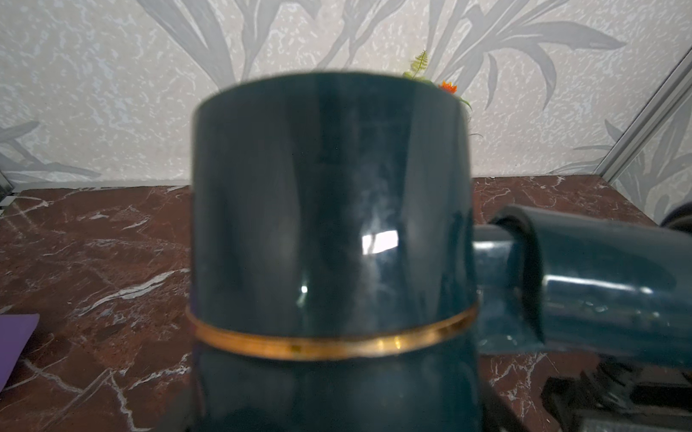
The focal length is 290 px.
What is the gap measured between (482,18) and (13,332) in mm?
685

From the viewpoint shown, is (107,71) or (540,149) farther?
(540,149)

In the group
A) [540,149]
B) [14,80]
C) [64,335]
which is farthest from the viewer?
[540,149]

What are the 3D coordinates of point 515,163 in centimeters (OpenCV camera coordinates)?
(37.8, -11.2, 63.6)

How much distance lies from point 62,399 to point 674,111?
1.03 meters

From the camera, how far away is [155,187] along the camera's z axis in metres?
0.48

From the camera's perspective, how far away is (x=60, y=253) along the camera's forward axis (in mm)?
379

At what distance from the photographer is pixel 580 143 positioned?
63.0cm

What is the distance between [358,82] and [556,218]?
5.8cm

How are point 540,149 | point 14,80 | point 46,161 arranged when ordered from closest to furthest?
point 14,80
point 46,161
point 540,149

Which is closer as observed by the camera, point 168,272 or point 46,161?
point 168,272

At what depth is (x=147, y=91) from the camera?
415 millimetres

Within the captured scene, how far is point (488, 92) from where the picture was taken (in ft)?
1.68

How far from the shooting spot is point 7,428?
262mm

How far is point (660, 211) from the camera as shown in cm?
59.8

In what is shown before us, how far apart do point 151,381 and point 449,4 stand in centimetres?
57.7

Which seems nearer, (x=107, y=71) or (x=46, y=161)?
(x=107, y=71)

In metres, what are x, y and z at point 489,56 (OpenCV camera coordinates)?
(0.241, -0.251, 0.468)

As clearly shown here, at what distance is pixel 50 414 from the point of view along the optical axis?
0.891ft

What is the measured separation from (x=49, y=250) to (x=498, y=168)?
781 mm

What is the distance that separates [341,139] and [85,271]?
0.47 metres

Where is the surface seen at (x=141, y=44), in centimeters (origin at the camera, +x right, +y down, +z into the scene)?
(-27.7, -21.7, 37.4)

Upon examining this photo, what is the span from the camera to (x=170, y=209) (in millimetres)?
449
